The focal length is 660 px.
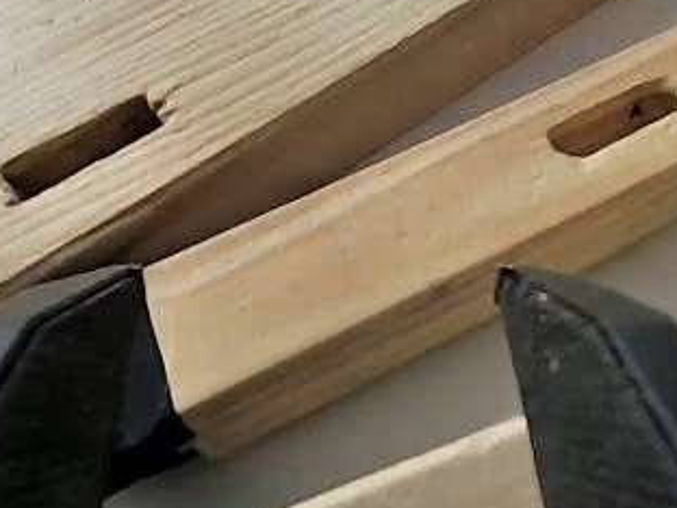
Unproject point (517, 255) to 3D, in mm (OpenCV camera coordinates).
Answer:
(33, 0, 120)

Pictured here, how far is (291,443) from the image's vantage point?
11.9 centimetres

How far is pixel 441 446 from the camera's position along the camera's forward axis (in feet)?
0.377

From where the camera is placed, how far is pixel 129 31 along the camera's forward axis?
0.506 feet

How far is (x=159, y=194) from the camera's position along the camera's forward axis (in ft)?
0.417

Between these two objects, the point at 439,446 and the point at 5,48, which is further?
the point at 5,48

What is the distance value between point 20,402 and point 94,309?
2.0cm

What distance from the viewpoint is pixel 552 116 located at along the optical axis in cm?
13.3

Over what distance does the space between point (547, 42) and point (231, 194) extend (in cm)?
9.2

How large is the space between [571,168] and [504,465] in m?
0.058

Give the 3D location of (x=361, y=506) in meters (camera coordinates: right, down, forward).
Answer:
(0.004, 0.039, 0.102)

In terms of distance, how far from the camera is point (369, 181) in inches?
5.07

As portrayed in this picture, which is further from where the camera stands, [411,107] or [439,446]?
[411,107]

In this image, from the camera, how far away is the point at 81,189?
12.8 centimetres

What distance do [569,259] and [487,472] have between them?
0.151 feet

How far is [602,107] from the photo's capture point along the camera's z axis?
0.135 meters

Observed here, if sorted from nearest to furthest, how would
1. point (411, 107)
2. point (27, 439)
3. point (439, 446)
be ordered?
point (27, 439), point (439, 446), point (411, 107)

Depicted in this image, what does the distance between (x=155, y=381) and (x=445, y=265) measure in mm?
54

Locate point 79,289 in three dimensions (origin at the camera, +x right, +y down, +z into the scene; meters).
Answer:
(-0.034, 0.005, 0.086)

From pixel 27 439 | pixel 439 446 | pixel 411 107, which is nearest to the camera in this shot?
pixel 27 439

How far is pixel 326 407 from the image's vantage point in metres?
0.122

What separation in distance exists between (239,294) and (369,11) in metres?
0.073

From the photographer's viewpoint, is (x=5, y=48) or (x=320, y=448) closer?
(x=320, y=448)
